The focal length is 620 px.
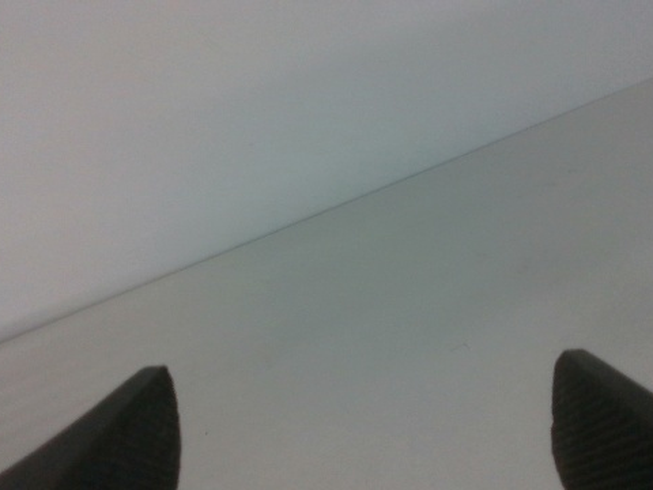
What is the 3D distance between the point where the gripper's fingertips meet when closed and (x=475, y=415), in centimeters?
38.2

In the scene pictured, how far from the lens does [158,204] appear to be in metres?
0.57

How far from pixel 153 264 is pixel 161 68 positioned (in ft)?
0.67

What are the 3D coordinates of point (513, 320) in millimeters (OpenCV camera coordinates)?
(163, 66, 532)

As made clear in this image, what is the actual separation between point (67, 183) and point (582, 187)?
0.50 m

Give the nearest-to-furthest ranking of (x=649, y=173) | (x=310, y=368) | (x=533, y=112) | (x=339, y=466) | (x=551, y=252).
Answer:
(x=339, y=466)
(x=310, y=368)
(x=551, y=252)
(x=649, y=173)
(x=533, y=112)

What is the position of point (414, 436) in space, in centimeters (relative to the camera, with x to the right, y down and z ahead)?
(6.7, 14.6, 46.8)

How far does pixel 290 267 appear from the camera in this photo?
0.62 meters

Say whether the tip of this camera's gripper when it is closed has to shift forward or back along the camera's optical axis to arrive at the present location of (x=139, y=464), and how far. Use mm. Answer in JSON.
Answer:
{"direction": "back", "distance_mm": 20}

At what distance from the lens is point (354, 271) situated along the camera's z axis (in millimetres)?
600

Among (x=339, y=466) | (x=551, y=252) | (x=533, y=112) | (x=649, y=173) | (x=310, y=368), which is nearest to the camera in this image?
(x=339, y=466)

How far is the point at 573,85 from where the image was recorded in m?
0.71

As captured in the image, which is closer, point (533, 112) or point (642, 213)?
point (642, 213)

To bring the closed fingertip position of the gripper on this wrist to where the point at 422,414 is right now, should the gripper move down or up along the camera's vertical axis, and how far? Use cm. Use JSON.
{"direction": "down", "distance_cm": 10.1}

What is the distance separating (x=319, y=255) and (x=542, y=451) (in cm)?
28.0

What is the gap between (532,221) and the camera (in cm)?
61.6

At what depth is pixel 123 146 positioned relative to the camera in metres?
0.52

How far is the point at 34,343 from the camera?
0.59 m

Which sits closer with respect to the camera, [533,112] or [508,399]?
[508,399]

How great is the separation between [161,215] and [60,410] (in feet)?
0.61

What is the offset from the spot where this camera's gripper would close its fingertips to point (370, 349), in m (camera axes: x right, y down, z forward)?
(0.029, 0.059, 0.412)

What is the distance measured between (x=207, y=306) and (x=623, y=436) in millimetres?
526

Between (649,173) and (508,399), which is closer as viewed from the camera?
(508,399)

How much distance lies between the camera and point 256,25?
501 mm

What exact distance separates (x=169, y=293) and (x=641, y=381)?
42.7 centimetres

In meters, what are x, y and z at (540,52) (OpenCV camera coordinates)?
(0.229, -0.206, 0.651)

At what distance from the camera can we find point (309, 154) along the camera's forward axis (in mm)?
608
